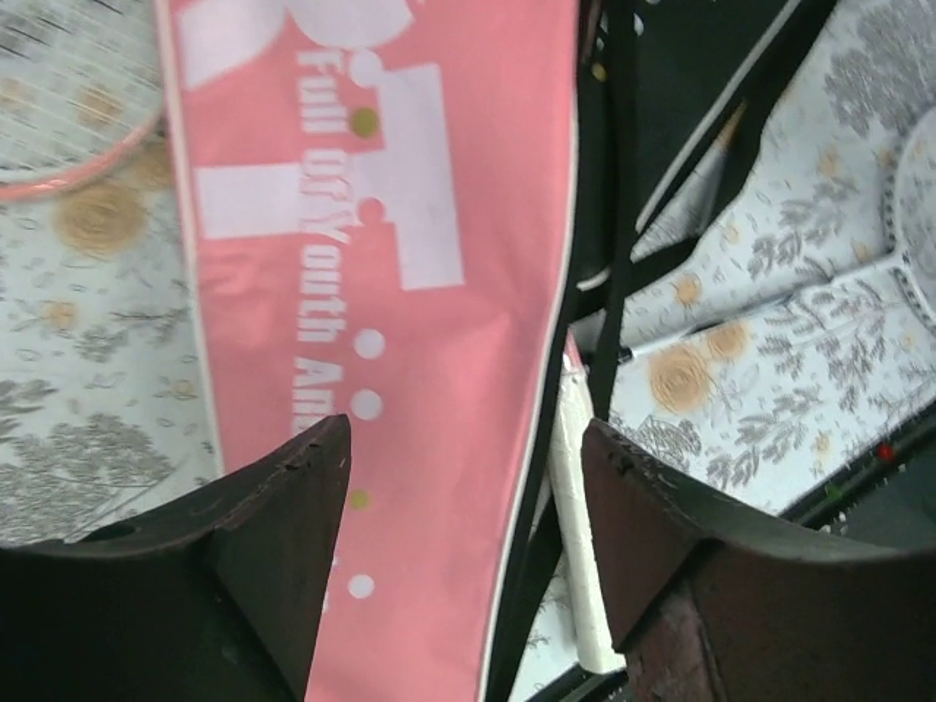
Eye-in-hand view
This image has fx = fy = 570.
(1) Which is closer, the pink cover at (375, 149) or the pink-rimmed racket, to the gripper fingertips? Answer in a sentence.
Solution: Out of the pink cover and the pink-rimmed racket, the TCP is closer to the pink cover.
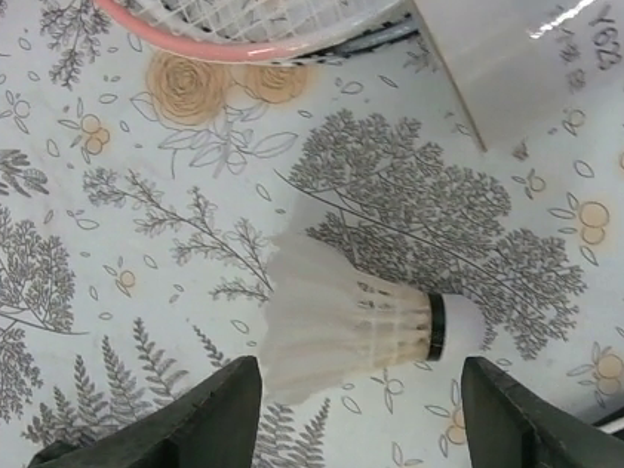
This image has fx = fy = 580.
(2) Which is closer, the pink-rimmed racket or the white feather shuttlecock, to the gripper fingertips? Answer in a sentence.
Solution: Out of the pink-rimmed racket and the white feather shuttlecock, the TCP is closer to the white feather shuttlecock.
